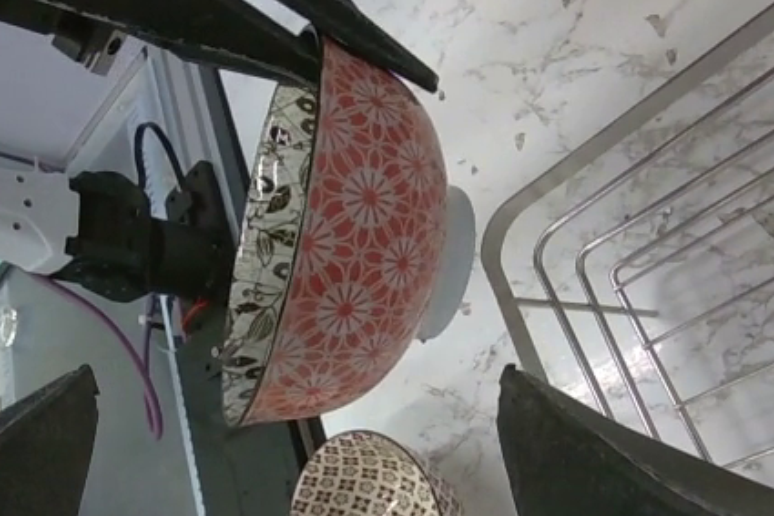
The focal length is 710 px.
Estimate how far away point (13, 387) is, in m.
0.923
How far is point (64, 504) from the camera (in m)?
0.130
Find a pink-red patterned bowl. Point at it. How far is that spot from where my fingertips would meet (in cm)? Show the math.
Where the fingertips would meet: pixel (295, 389), depth ~ 14.9 cm
Pink-red patterned bowl: pixel (341, 241), depth ~ 15.8 cm
Ahead = object depth - fingertip depth = 15.8 - 14.9 = 0.9 cm
Right of the fingertips ~ 1.0 cm
Down from the fingertips ~ -3.1 cm
Distance = sqrt(ahead**2 + right**2 + down**2) = sqrt(0.9**2 + 1.0**2 + (-3.1)**2) = 3.4 cm
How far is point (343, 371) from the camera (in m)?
0.173
